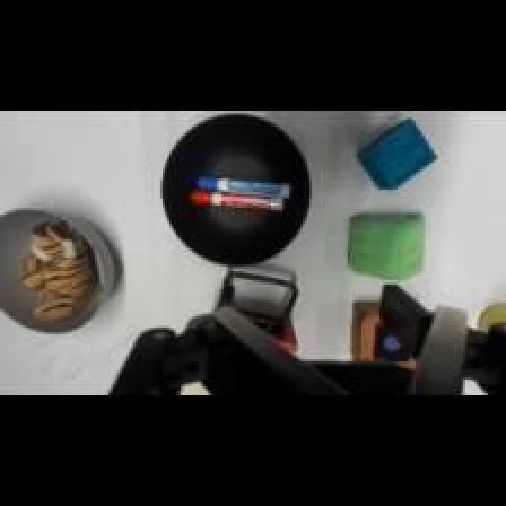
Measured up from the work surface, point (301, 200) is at 45mm.
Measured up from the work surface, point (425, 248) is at 0mm.
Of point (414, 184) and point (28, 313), point (28, 313) is higher.
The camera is 390mm above the work surface.
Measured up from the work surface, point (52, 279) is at 33mm.
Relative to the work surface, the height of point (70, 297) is 29mm.
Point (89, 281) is 17mm above the work surface.
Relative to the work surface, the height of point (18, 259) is 26mm.
